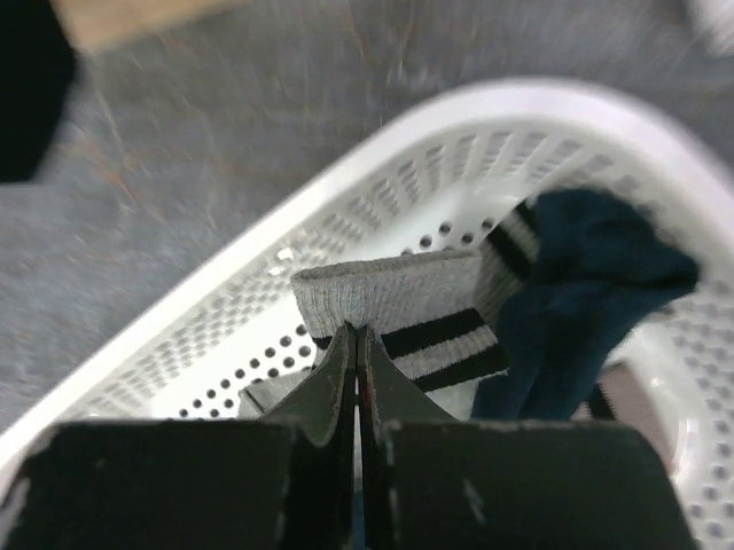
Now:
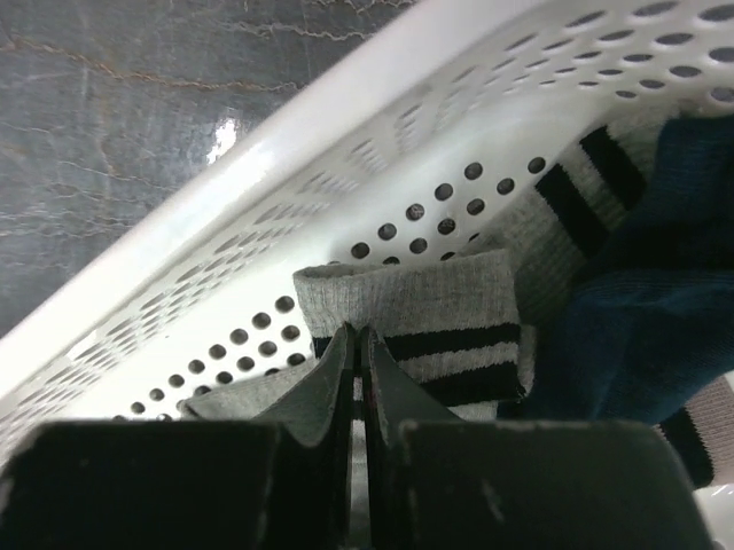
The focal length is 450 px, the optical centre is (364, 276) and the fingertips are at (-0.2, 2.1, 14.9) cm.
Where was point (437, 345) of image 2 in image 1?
[427, 337]
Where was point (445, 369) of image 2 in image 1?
[435, 362]
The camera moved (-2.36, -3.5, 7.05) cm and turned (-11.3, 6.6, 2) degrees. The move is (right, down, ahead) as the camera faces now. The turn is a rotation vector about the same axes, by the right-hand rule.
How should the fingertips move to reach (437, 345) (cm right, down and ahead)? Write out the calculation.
In image 1: (427, 337)
Lens distortion: small
Corrected for the turn = (427, 337) rotated by (11.3, -6.6, -2) degrees = (375, 246)
Parallax in y = 246 - 345 = -99 px
Pixels from centre = 246 - 276 = -30 px
Depth = (focal length * move down - pixels from centre * move ahead) / parallax = (450 * (-3.5) - (-30) * 7.05) / (-99) = (-1575 - (-211.5)) / (-99) = -1363.5 / (-99) = 13.8 cm
Right of the camera = (x - centre x) * depth / focal length = (437 - 364) * 13.8 / 450 = 2.2 cm
Down from the camera = (y - centre y) * depth / focal length = (345 - 276) * 13.8 / 450 = 2.1 cm
From the fingertips = (right, down, depth) - fingertips = (2.2, 2.1, 13.8) - (-0.2, 2.1, 14.9) = (2.4, 0.0, -1.1) cm
If I closed now, would that point be between the fingertips? maybe
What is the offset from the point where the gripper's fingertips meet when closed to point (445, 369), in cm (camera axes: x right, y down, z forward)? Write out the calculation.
In image 1: (435, 362)
Lens distortion: small
Corrected for the turn = (435, 362) rotated by (11.3, -6.6, -2) degrees = (383, 270)
Parallax in y = 270 - 369 = -99 px
Pixels from centre = 270 - 276 = -6 px
Depth = (focal length * move down - pixels from centre * move ahead) / parallax = (450 * (-3.5) - (-6) * 7.05) / (-99) = (-1575 - (-42.3)) / (-99) = -1532.7 / (-99) = 15.5 cm
Right of the camera = (x - centre x) * depth / focal length = (445 - 364) * 15.5 / 450 = 2.8 cm
Down from the camera = (y - centre y) * depth / focal length = (369 - 276) * 15.5 / 450 = 3.2 cm
From the fingertips = (right, down, depth) - fingertips = (2.8, 3.2, 15.5) - (-0.2, 2.1, 14.9) = (3.0, 1.1, 0.6) cm
If I closed now, would that point be between the fingertips? maybe
